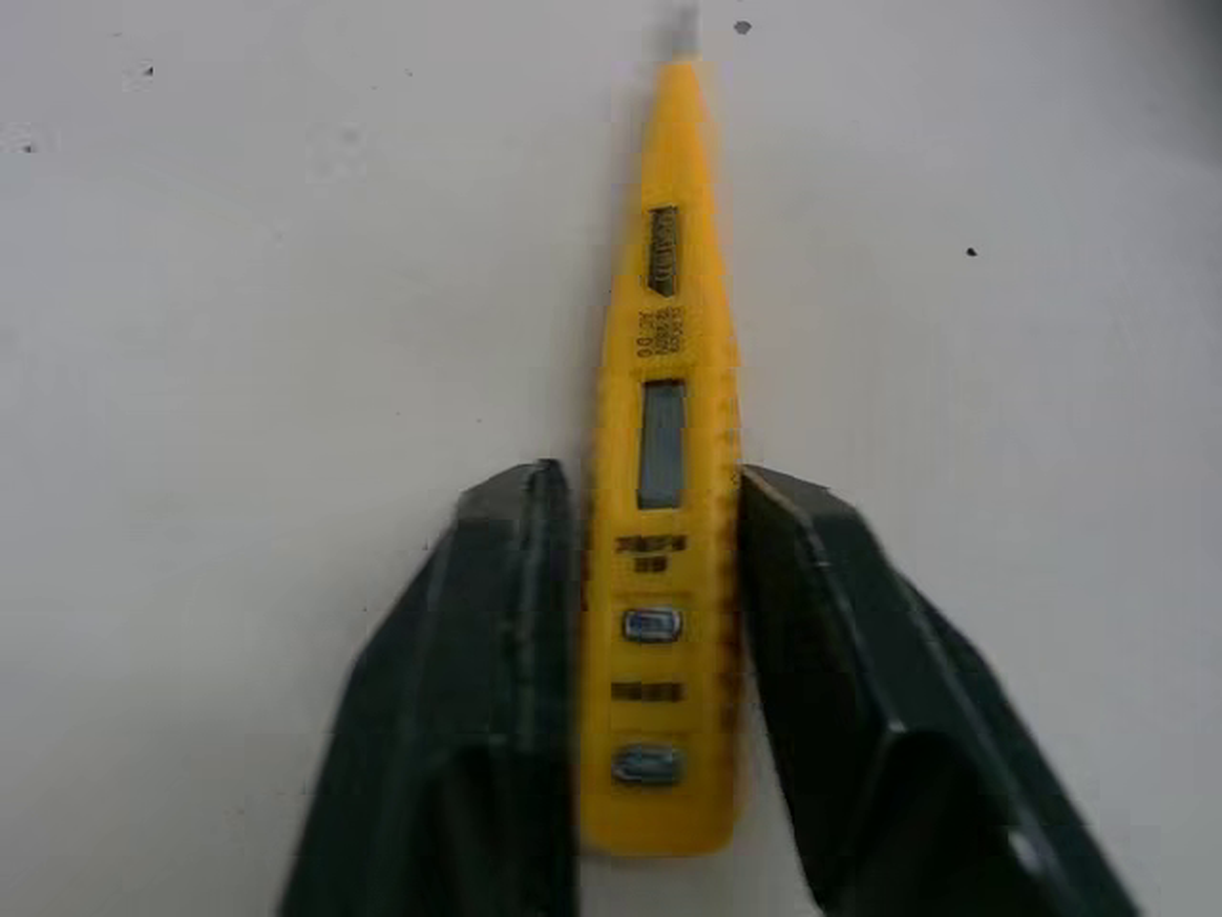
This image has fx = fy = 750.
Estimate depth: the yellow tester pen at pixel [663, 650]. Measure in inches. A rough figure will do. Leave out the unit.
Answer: 3
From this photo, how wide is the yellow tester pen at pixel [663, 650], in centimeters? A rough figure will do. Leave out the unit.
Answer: 2
